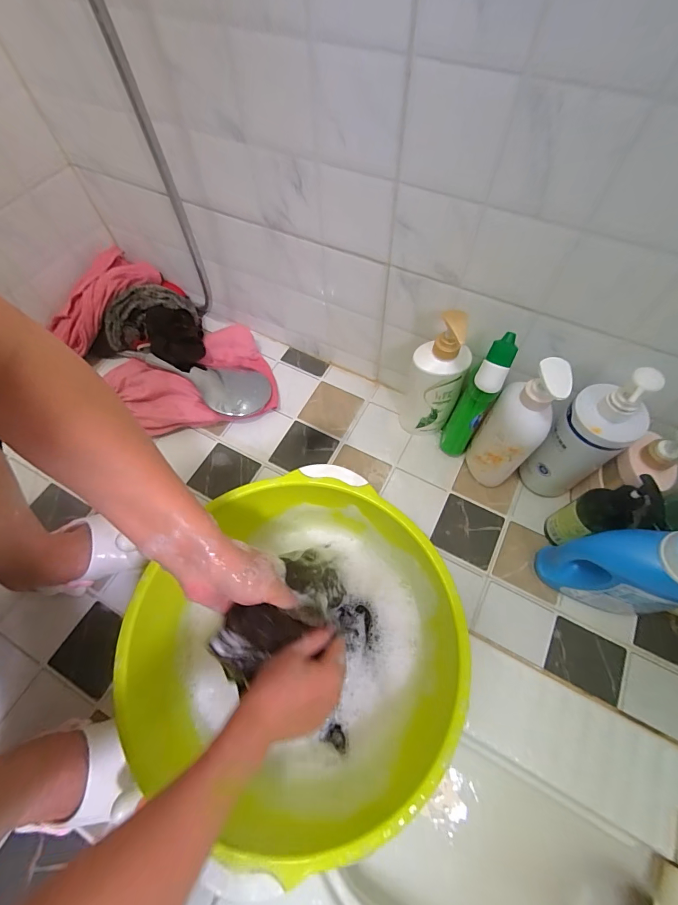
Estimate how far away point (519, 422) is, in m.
0.499
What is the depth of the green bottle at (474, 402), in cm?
55.4
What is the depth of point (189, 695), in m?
0.380
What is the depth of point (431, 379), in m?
0.540
